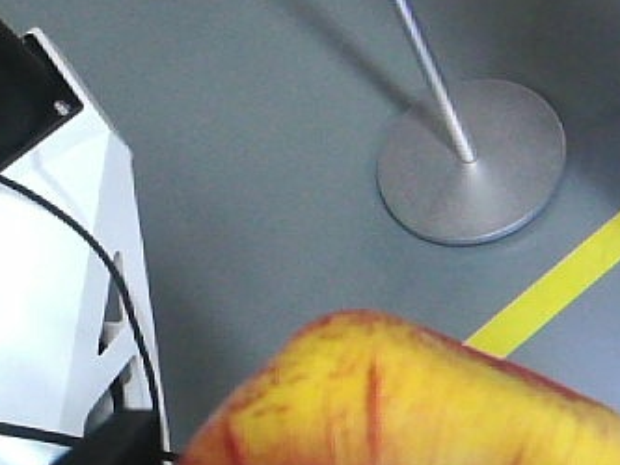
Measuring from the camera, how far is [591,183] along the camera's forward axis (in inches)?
46.70

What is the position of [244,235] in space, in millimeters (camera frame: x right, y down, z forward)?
(-92, 6, 1358)

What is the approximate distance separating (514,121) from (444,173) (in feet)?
0.41

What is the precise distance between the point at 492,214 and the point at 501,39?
12.38 inches

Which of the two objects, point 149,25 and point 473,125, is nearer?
point 473,125

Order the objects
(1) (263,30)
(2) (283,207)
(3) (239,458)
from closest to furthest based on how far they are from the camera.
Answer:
(3) (239,458)
(2) (283,207)
(1) (263,30)

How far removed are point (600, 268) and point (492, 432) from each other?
1.10 metres

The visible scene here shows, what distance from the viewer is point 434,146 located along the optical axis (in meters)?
1.29

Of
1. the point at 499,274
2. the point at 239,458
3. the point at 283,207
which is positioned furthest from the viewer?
the point at 283,207

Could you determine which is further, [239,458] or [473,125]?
[473,125]

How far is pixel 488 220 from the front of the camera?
1.21 m

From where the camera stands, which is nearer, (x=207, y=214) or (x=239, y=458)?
(x=239, y=458)

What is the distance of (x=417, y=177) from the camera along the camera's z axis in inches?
50.44

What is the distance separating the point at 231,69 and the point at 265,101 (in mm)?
106

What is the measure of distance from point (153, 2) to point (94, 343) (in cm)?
128.8

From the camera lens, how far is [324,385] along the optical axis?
0.310 feet

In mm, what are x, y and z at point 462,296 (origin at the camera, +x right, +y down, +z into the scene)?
(201, 86, 1176)

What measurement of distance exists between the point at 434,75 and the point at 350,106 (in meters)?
0.29

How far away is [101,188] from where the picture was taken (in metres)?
0.57

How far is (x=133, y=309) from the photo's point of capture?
21.25 inches

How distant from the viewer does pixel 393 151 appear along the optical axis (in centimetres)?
131.6

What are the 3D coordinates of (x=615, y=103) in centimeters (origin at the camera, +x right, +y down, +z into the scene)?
(42.3, -17.9, 122.8)

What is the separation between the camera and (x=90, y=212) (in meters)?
0.56
